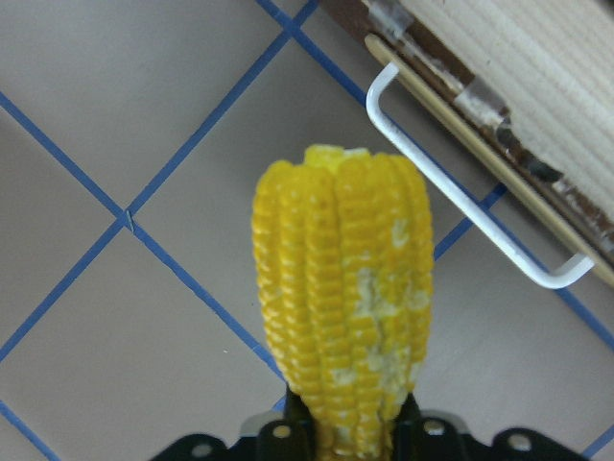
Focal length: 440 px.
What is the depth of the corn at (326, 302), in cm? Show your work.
Actual span: about 4.6 cm
Edges: (261, 303), (430, 301)
Apparent span = sqrt((430 - 261)^2 + (303 - 301)^2) = 169 px
Distance = focal length * actual span / apparent span = 440 * 4.6 / 169 = 12.0 cm
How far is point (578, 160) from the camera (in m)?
0.210
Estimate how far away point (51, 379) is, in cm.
45.9
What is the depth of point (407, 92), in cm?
41.0
